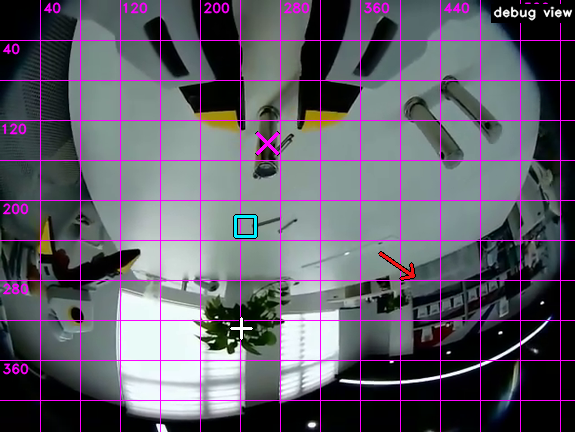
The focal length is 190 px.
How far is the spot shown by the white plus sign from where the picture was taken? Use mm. around 718mm
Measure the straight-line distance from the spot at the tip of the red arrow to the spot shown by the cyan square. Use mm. around 925mm
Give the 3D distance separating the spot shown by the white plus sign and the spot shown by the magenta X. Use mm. around 834mm
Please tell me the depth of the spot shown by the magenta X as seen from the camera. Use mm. around 111mm
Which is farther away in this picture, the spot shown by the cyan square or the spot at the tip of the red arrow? the spot at the tip of the red arrow
